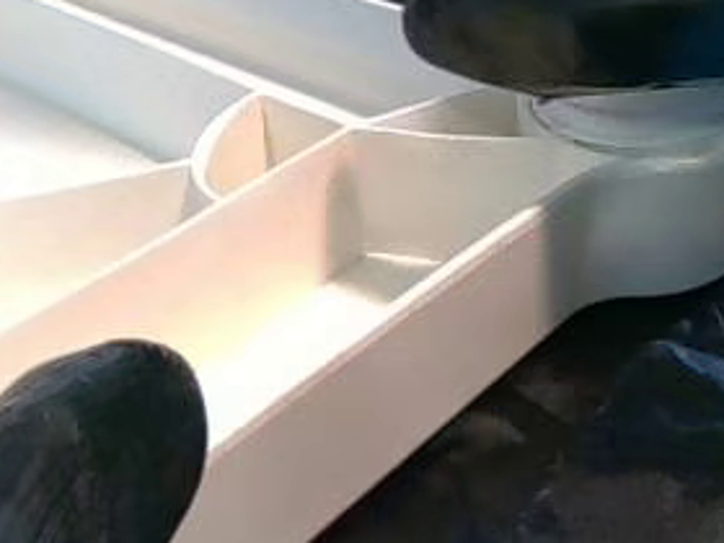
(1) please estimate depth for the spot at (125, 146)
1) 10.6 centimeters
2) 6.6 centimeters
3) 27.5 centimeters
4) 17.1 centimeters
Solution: 3
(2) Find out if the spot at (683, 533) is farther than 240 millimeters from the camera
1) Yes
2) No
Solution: 2
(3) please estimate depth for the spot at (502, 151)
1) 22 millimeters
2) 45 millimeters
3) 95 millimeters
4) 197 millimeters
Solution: 4
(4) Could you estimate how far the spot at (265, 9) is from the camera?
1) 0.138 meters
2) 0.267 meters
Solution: 2
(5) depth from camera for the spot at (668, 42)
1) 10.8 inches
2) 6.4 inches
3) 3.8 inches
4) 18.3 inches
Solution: 2
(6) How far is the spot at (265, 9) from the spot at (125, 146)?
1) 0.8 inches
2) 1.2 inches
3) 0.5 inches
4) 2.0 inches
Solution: 4
